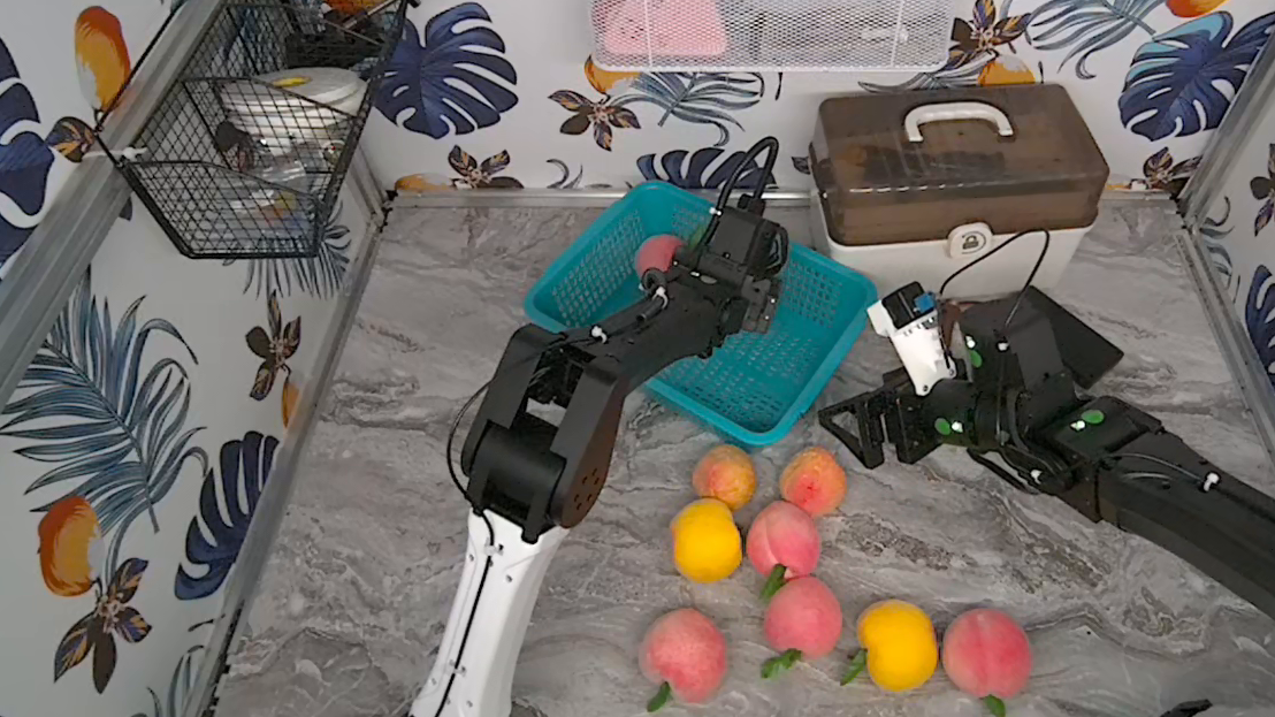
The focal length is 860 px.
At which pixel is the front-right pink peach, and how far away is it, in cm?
(985, 651), 78.1 cm
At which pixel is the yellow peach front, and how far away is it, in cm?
(900, 641), 80.2 cm
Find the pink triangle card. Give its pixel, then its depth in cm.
(663, 30), 90.4 cm
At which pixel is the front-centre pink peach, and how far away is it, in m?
(804, 616), 0.806 m
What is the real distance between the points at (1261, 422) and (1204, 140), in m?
0.41
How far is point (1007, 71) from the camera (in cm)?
111.5
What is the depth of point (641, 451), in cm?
98.5
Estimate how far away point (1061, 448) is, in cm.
60.4
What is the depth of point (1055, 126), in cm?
104.5
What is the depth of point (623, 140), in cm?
120.5
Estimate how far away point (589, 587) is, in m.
0.89
